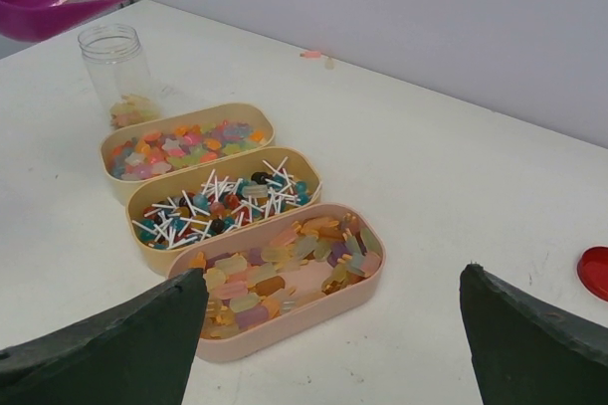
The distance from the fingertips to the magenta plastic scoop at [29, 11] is 0.34 meters.
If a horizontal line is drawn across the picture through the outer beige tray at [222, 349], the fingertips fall above it.
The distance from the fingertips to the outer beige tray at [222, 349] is 0.22 meters.
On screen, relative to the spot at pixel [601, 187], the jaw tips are lower.
